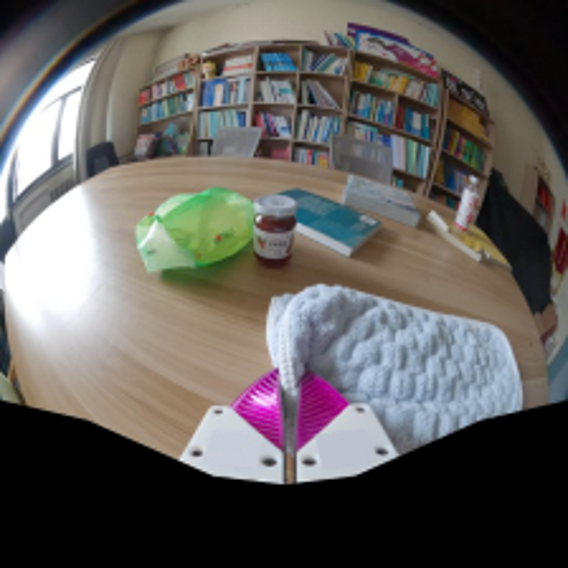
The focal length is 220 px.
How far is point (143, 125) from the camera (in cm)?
182.2
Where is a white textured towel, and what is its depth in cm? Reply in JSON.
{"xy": [432, 361], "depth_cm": 18.2}
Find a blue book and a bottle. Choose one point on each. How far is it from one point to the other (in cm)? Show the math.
Blue book: at (343, 229), depth ≈ 39.7 cm
Bottle: at (275, 216), depth ≈ 27.2 cm
Difference across the image ≈ 12.3 cm
Depth difference = 39.7 - 27.2 = 12.5 cm
Total distance = √(difference across the image² + depth difference²) = √(12.3² + 12.5²) = 17.5 cm
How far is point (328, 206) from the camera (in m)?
0.474
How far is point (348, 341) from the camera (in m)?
0.187
